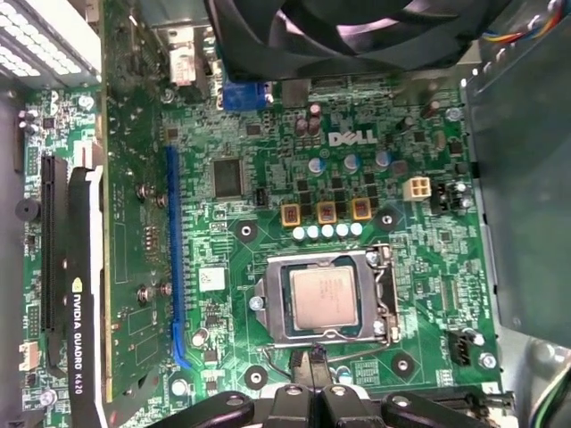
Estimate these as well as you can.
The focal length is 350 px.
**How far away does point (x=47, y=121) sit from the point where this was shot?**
From the viewpoint of this photo, point (x=47, y=121) is 0.195 m away.

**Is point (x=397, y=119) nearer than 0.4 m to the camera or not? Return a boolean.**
True

